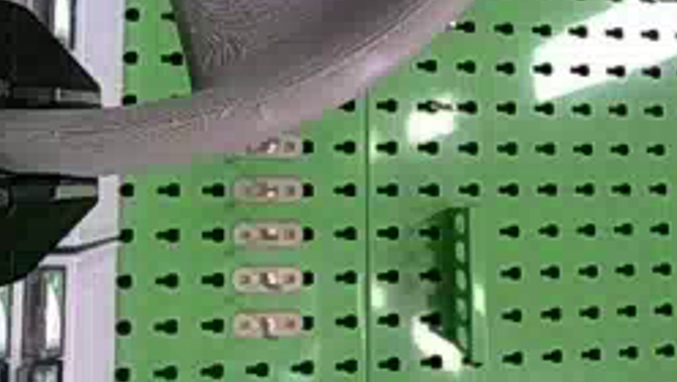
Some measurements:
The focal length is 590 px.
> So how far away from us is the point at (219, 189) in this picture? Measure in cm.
about 64.8 cm
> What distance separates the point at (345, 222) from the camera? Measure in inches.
about 25.9 in
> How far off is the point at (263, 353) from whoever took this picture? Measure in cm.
about 64.6 cm
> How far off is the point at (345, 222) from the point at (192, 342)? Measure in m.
about 0.206 m
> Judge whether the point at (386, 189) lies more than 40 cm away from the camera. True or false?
true
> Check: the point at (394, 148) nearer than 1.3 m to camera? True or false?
true
